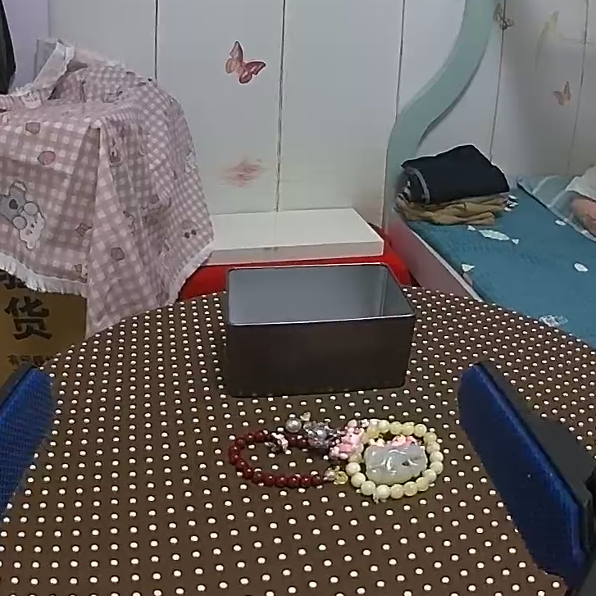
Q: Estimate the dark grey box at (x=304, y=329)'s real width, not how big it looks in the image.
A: 14.1 cm.
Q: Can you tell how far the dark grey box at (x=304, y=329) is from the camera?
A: 36.1 cm.
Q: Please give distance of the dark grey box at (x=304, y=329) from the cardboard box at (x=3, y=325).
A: 86.0 cm.
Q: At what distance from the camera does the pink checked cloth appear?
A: 84.9 cm.
